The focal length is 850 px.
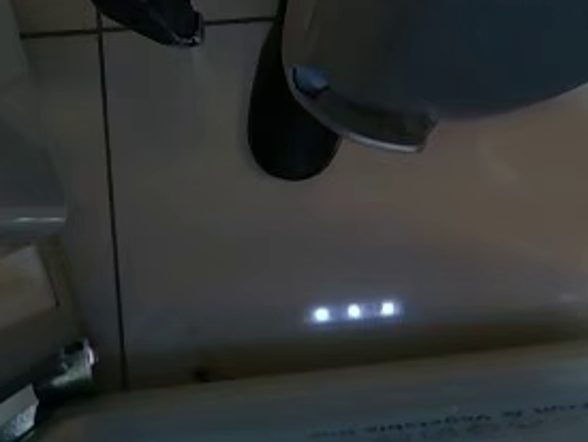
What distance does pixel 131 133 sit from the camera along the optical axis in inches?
23.20

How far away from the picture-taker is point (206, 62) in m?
0.588

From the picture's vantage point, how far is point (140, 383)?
595 millimetres

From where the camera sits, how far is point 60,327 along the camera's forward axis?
0.544 m

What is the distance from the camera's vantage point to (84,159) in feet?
1.932

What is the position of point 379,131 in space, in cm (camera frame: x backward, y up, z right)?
(-29.7, 3.2, 3.0)

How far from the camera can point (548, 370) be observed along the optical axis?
0.519 meters

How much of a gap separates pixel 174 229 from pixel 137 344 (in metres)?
0.081

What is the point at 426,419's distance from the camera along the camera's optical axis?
472 mm

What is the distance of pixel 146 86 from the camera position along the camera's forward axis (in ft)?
1.925

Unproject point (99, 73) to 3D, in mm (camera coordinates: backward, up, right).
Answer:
(-585, 100, -131)

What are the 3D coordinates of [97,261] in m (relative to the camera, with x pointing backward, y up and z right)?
(-0.594, -0.027, -0.131)

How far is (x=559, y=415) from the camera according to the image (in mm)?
461
